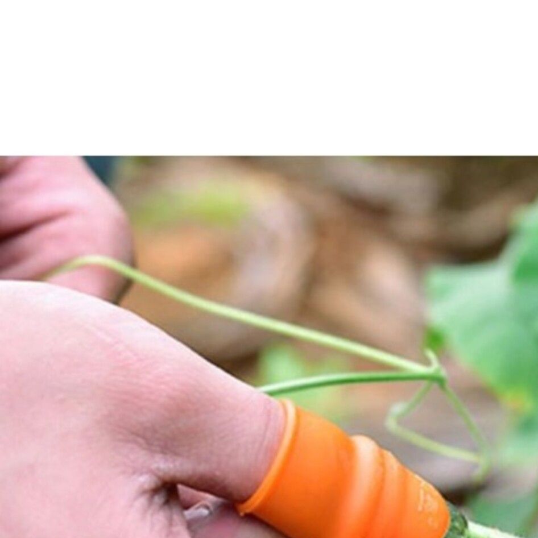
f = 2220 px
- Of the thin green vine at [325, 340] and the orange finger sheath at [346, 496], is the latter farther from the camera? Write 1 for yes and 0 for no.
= 0
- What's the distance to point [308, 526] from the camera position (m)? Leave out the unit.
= 0.492
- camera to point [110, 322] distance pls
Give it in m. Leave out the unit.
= 0.488
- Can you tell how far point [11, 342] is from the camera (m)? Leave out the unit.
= 0.483
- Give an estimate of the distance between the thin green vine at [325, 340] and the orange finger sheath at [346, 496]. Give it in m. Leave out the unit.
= 0.137
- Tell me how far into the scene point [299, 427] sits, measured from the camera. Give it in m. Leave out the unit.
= 0.490
